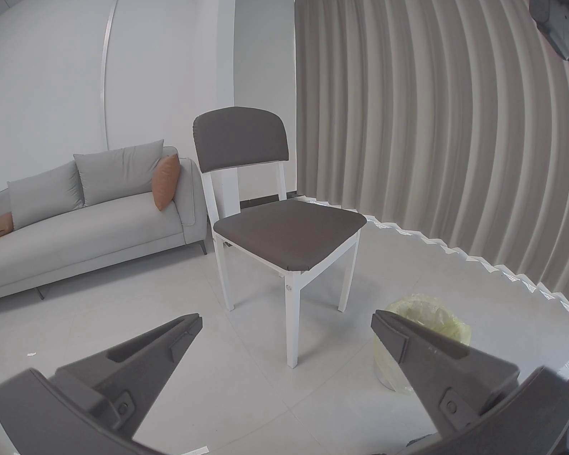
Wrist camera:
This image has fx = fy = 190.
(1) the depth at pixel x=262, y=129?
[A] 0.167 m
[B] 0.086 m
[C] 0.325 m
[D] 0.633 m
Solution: [D]
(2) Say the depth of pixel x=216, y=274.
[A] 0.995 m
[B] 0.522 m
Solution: [A]
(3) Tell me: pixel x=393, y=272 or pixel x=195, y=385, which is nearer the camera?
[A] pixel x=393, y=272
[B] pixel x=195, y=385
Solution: [B]
